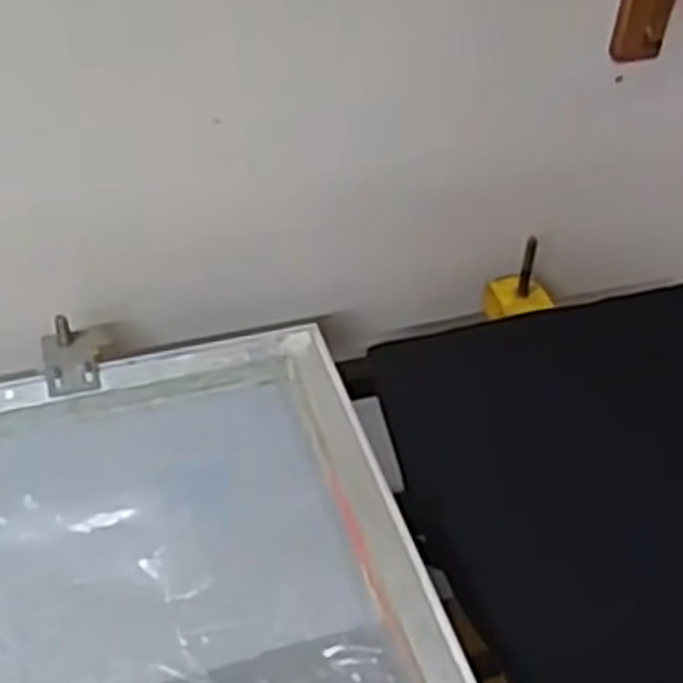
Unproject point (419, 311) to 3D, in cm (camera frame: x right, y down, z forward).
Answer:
(9.8, -3.6, 126.1)

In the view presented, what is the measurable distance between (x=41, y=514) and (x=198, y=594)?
15.8 centimetres

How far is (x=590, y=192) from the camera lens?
3.722 feet

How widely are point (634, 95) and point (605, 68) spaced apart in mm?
54

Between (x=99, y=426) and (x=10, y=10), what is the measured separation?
415 mm

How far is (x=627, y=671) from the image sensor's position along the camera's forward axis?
1.022 m

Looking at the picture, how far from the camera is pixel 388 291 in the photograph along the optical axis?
1253 mm

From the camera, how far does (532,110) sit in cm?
108.9

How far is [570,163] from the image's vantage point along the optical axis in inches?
43.81

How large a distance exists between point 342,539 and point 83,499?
0.747 ft

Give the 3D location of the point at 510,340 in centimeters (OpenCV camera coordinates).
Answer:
(18.5, 0.0, 110.3)

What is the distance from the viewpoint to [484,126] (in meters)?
1.116

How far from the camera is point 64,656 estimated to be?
2.560 feet

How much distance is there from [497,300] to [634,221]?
0.191m

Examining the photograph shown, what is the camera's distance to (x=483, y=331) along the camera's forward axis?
1.120 metres

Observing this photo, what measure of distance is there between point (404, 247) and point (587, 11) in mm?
338

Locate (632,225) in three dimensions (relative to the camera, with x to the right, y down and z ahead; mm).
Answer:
(336, -132, 1165)

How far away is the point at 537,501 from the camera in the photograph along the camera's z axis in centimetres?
107.9
